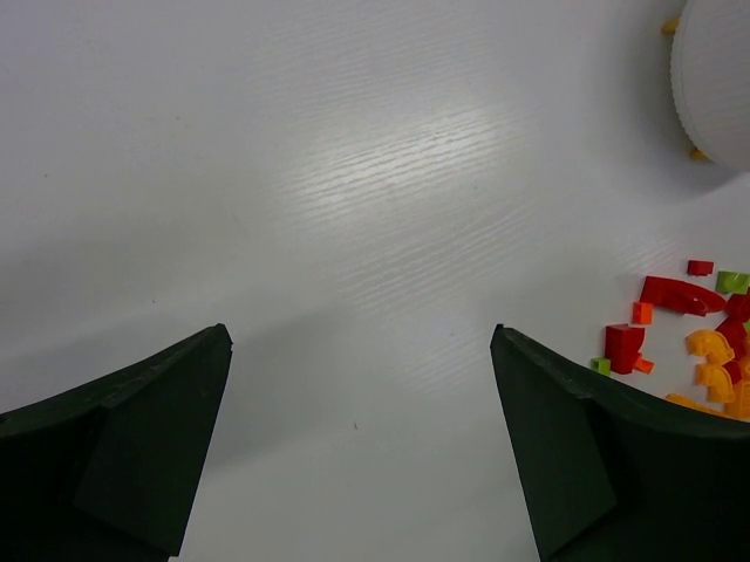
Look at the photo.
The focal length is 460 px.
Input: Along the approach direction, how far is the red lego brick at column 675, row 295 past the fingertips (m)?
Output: 0.113 m
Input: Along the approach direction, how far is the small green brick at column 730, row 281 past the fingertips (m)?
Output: 0.137 m
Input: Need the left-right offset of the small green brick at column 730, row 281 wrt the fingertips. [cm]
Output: 27.4 cm to the right
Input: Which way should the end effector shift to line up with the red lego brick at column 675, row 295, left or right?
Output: Right
